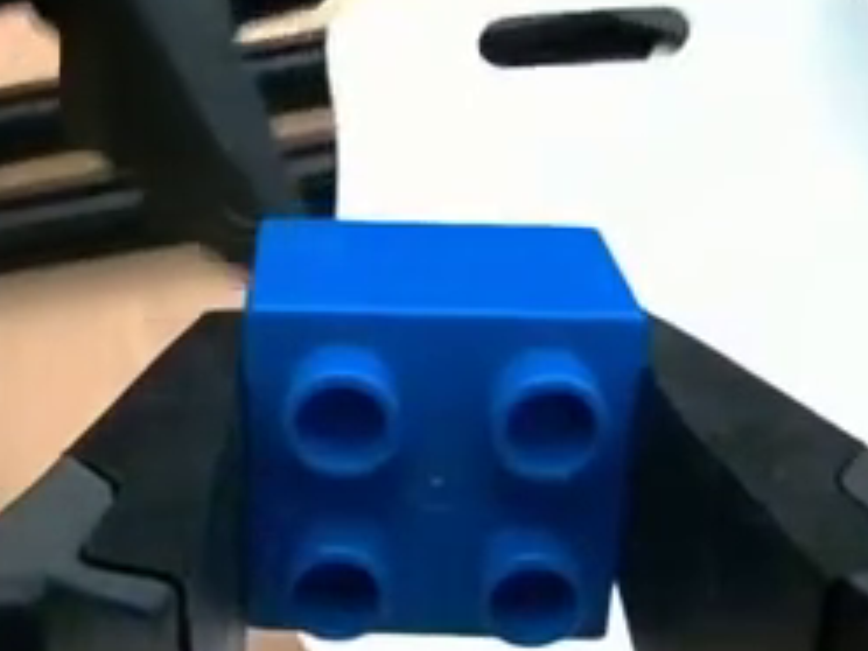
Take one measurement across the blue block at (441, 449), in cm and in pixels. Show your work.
Real size ≈ 3.7 cm
Opposite edges: (436, 632), (448, 227)
Apparent size = sqrt((448 - 436)^2 + (632 - 227)^2) = 405 px
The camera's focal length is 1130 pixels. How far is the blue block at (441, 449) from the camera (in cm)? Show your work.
Distance = focal length * real size / apparent size = 1130 * 3.7 / 405 = 10.3 cm
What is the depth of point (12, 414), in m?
0.319
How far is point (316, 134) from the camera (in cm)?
37.1
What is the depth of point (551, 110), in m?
0.303
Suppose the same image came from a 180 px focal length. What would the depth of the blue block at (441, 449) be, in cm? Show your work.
Distance = focal length * real size / apparent size = 180 * 3.7 / 405 = 1.6 cm
